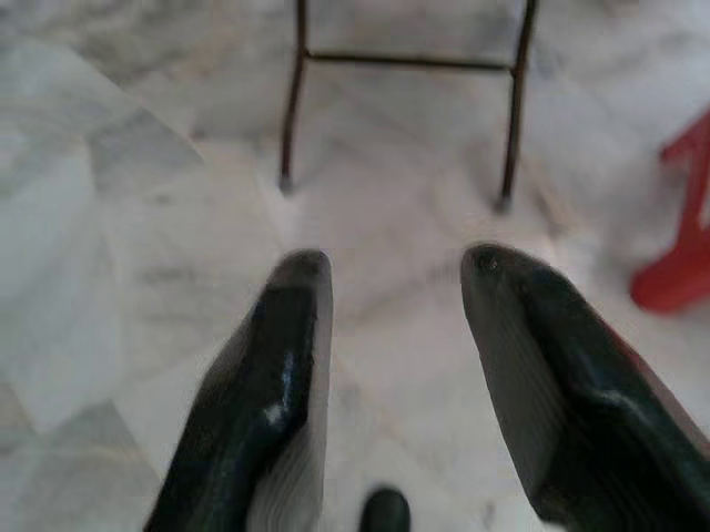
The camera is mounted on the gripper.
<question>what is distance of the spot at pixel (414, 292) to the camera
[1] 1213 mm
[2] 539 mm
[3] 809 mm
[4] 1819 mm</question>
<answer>3</answer>
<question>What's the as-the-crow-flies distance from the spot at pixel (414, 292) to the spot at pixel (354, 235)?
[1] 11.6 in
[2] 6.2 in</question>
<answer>2</answer>
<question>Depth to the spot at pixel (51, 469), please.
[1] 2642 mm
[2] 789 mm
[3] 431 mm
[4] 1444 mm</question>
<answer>2</answer>
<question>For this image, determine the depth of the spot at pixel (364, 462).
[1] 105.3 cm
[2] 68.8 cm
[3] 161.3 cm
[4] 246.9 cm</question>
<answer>2</answer>
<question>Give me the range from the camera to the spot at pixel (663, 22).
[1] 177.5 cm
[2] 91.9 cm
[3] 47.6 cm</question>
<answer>2</answer>
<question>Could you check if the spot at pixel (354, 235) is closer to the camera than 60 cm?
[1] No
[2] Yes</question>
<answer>1</answer>
